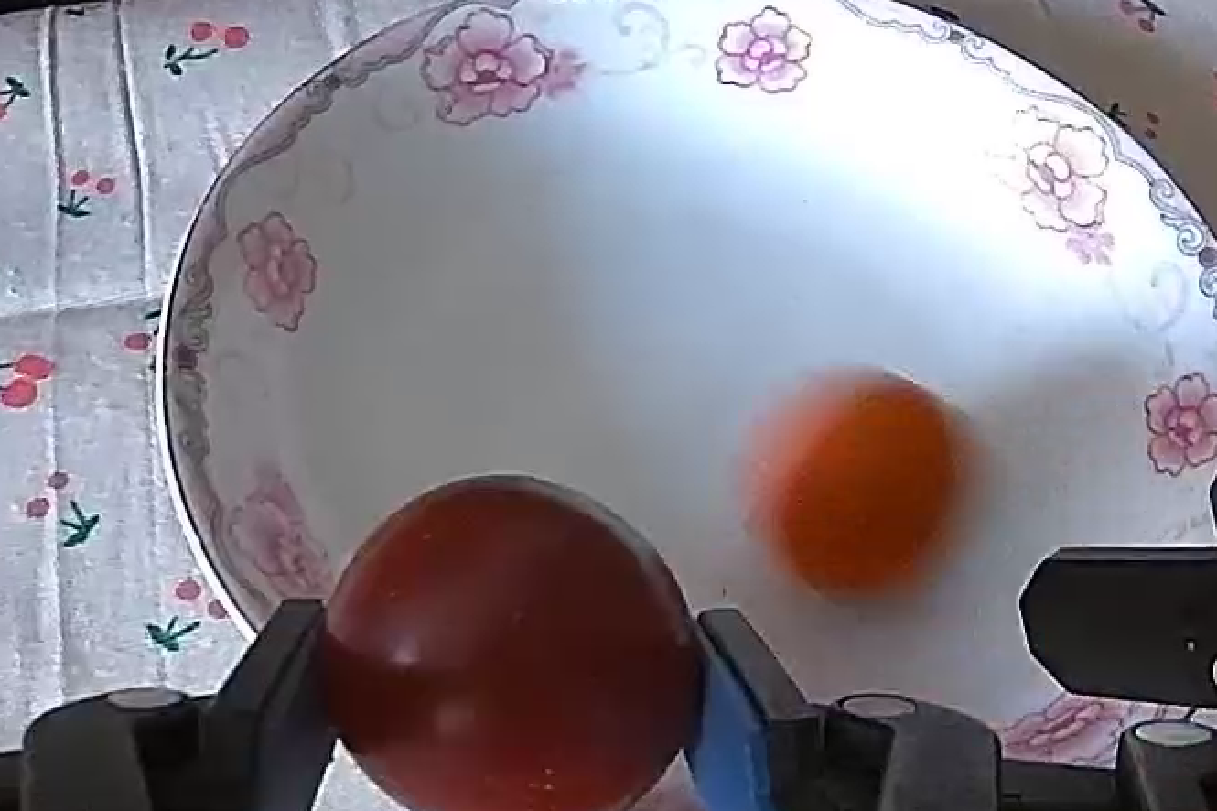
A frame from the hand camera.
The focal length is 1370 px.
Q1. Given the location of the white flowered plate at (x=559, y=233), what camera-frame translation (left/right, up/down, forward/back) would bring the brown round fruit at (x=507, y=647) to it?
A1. right 0.4 inches, then up 1.9 inches, then forward 5.0 inches

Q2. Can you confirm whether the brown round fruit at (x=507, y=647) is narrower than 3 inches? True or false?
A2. true

